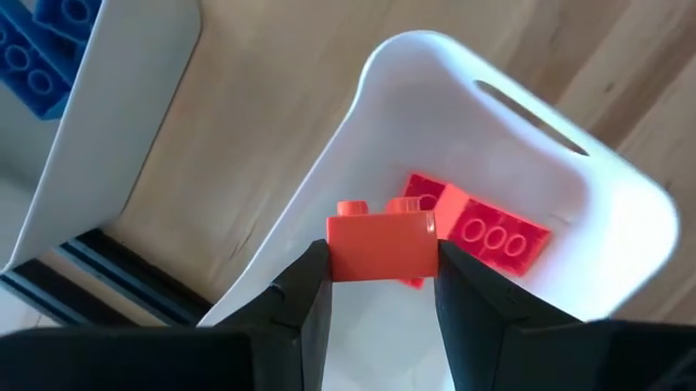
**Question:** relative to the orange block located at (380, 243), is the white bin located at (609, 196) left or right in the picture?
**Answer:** right

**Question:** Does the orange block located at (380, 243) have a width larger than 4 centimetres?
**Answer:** No

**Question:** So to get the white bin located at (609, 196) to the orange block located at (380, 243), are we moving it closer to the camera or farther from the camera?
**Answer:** closer

